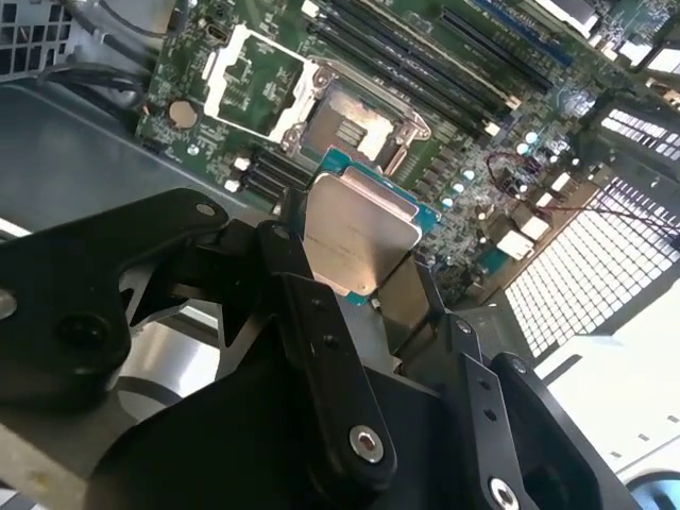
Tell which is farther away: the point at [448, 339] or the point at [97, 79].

It's the point at [97, 79].

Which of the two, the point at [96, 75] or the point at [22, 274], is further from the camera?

The farther one is the point at [96, 75].

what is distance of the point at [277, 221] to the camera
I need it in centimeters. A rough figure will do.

I'd say 12 centimeters.

